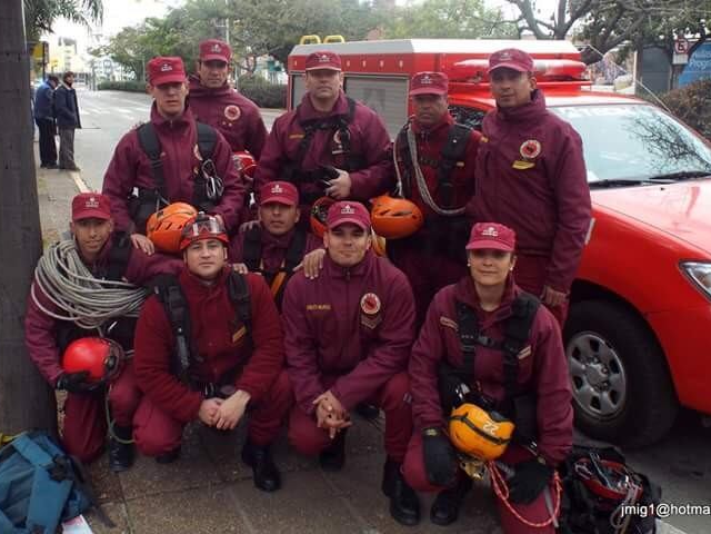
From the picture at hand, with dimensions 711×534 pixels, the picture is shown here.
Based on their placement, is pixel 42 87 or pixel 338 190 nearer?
pixel 338 190

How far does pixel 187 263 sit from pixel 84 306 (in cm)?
55

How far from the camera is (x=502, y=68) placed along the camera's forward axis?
386cm

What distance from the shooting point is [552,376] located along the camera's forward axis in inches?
128

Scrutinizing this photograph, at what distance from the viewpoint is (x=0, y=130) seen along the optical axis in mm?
3451

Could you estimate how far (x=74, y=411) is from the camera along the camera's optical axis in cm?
379

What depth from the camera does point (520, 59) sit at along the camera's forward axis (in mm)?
3853

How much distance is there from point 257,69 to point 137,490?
214ft

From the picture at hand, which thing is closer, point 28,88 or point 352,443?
point 28,88

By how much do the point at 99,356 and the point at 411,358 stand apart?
144cm

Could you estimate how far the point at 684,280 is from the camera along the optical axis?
3685 mm

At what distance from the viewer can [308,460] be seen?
12.9 feet

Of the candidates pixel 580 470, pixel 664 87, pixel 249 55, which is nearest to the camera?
pixel 580 470

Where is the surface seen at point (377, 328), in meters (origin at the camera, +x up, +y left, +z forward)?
(-0.29, -0.10, 3.68)

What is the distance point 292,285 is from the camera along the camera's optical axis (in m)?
3.70

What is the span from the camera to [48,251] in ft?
12.3

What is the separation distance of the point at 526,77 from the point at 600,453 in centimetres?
185

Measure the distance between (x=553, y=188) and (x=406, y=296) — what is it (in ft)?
3.11

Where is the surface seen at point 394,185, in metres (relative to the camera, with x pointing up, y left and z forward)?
(0.48, -0.23, 4.57)

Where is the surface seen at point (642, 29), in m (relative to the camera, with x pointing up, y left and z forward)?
(7.45, -9.02, 24.33)

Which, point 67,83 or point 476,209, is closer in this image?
point 476,209

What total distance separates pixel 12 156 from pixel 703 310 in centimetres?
322

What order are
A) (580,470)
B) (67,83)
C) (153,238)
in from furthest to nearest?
(67,83) > (153,238) > (580,470)
